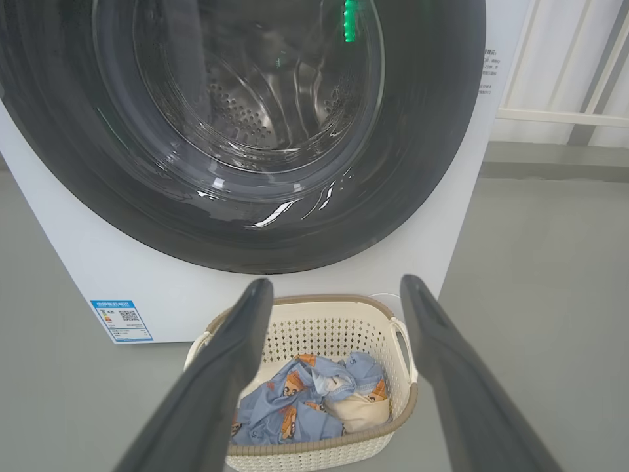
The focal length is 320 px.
**In terms of distance from the camera, by what margin does the point at (591, 102) exceed the point at (184, 304)?**
59.3 cm farther.

**What distance separates the point at (171, 200) from the camera?**
Its depth is about 40.1 cm.

**depth of the point at (483, 399)**
It's about 6.4 cm away.

**Compute the depth of the point at (543, 93) in camera coordinates.**
It's 111.4 cm away.

**Distance of the point at (453, 85) from the lens?**
Depth: 30.9 cm.

**From where this photo was taken, how far away is the point at (37, 280)?**
I'd say 74.0 cm.

